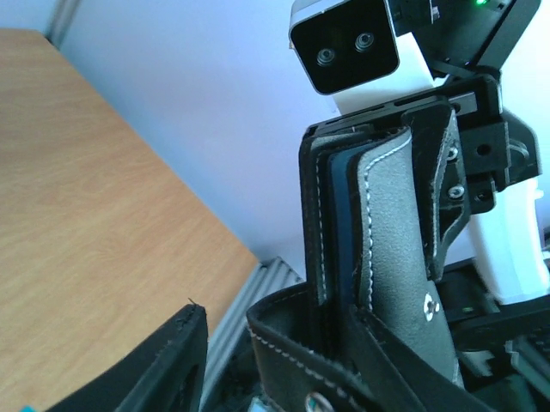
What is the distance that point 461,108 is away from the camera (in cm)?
16.6

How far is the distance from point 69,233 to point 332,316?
528 millimetres

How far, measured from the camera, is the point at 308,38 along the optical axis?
147mm

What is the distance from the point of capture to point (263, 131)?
0.706 metres

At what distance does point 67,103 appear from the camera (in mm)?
656

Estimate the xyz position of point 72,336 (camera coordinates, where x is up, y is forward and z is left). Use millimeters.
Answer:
(-172, 431, 258)

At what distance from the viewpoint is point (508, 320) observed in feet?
1.173

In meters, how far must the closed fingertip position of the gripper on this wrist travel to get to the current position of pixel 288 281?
0.725

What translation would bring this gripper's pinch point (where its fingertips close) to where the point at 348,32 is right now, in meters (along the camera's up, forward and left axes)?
(0.108, 0.049, -0.032)

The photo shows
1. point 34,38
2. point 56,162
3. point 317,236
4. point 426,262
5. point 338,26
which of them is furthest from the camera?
point 34,38

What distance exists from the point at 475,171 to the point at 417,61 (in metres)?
0.065

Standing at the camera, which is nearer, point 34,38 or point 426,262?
point 426,262

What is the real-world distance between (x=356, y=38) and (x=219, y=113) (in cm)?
60.2

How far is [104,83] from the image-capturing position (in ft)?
2.520

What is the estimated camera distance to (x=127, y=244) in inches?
22.27

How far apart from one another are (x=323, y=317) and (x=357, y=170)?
0.040 metres

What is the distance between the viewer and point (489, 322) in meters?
0.364

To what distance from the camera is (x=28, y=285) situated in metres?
0.430

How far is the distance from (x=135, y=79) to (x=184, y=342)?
30.91 inches

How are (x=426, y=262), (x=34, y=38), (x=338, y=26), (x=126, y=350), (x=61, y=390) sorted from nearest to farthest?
(x=426, y=262) < (x=338, y=26) < (x=61, y=390) < (x=126, y=350) < (x=34, y=38)

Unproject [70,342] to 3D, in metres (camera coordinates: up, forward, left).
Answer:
(-0.178, 0.425, 0.257)

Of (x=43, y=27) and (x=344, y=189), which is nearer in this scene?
(x=344, y=189)

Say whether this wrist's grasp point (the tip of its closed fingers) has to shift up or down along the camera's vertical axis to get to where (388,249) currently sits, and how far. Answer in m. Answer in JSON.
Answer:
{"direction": "up", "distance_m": 0.022}

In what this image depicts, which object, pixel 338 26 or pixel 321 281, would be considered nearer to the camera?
pixel 321 281

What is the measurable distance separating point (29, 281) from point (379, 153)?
49.8 centimetres

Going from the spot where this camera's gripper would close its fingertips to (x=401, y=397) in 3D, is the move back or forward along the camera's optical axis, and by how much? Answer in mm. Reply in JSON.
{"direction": "back", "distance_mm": 39}

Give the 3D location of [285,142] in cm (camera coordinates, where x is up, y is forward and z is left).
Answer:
(12.6, 70.3, -2.8)
